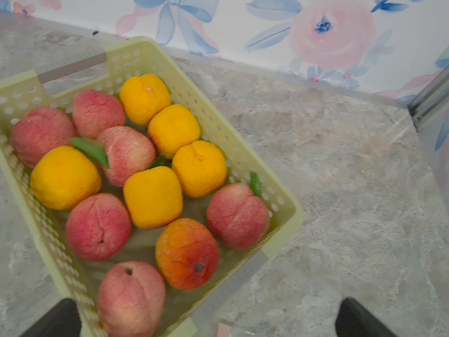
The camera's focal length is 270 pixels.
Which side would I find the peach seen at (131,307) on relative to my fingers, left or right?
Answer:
left
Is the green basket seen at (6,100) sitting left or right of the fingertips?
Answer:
left
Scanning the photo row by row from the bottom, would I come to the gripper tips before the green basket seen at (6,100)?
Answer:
yep
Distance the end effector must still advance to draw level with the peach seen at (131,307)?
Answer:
0.091 m
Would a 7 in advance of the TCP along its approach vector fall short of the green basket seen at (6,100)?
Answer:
yep
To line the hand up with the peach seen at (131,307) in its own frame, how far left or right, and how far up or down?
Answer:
left: 0.069 m, down: 0.120 m
